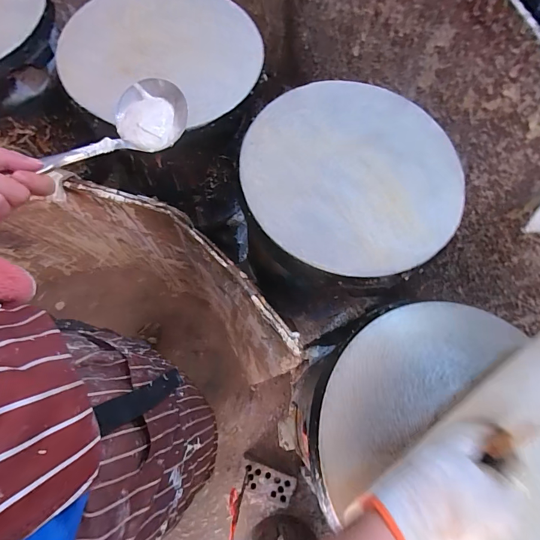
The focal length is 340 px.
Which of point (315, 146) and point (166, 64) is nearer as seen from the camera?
point (315, 146)

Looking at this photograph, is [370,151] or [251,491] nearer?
[370,151]

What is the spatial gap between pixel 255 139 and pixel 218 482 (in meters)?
1.147

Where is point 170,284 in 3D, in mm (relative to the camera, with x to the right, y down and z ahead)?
(-403, 57, 1391)

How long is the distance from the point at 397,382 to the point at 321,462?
0.485ft

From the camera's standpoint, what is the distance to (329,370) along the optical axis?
0.494 metres

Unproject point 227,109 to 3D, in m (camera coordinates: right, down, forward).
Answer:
(-0.079, -0.298, 0.640)

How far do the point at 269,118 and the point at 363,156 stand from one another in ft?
0.596

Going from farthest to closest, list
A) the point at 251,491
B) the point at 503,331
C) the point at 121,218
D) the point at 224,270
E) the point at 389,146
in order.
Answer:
the point at 251,491
the point at 121,218
the point at 224,270
the point at 389,146
the point at 503,331

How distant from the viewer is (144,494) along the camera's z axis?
0.408 meters

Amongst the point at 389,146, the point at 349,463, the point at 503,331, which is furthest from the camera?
the point at 389,146

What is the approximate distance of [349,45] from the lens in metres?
1.055

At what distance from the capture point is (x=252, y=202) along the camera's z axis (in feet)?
1.846

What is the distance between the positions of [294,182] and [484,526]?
473 millimetres

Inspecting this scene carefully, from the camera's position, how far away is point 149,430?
0.423 metres

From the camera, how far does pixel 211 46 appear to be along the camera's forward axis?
0.697m

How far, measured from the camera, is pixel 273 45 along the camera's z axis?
131.3 centimetres

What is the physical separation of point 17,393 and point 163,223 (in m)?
0.541

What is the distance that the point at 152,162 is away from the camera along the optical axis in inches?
28.78

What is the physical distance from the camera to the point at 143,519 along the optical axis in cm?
40.6

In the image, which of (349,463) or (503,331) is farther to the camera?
(503,331)

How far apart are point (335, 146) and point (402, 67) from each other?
47.1 centimetres

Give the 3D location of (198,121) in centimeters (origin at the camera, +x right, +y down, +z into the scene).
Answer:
(-13.0, -27.0, 62.7)
